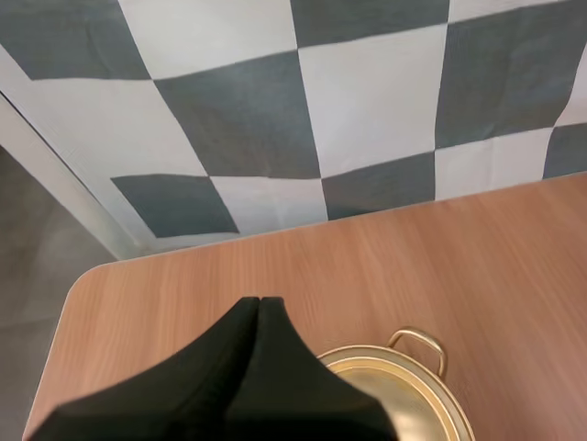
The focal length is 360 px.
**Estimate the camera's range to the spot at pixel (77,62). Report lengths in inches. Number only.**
15

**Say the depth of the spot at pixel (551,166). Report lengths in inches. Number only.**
20

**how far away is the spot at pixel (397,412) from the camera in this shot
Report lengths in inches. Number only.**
13

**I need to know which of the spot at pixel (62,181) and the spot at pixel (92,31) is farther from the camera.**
spot at pixel (62,181)

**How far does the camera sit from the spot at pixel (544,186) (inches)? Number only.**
20

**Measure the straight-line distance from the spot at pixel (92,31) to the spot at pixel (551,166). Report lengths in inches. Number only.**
23

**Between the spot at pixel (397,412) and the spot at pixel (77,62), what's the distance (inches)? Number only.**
18

